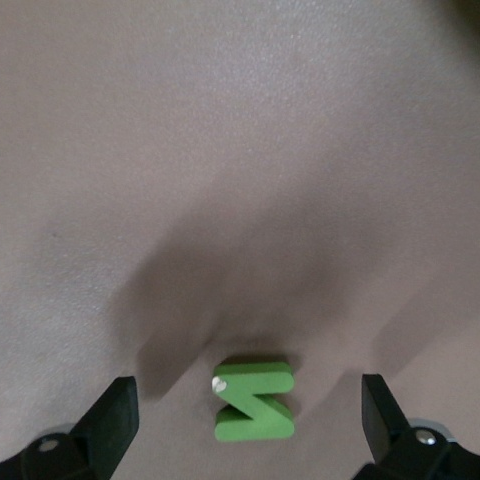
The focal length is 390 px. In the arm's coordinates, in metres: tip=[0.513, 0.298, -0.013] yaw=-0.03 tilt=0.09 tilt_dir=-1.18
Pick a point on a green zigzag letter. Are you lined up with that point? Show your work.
Green zigzag letter: pixel (254, 403)
Going straight down, the gripper lands at: (249, 382)
Gap right in the picture ≈ 0.002 m
Gap up in the picture ≈ -0.001 m
Picture right, in the arm's axes = (cos(yaw), sin(yaw)) = (cos(-0.03), sin(-0.03)) = (1.000, -0.030)
Picture up, in the arm's axes = (-sin(yaw), cos(yaw)) = (0.030, 1.000)
Move = gap right × picture right + gap up × picture up = 0.002 × (1.000, -0.030) + (-0.001) × (0.030, 1.000) = (0.002, -0.001) m
New position = tip + move = (0.513, 0.298) + (0.002, -0.001) = (0.515, 0.297) m
Distance to move = √(0.002² + (-0.001)²) = 0.002 m
Lined up (within 0.02 m)? 0.002 < 0.02, so yes
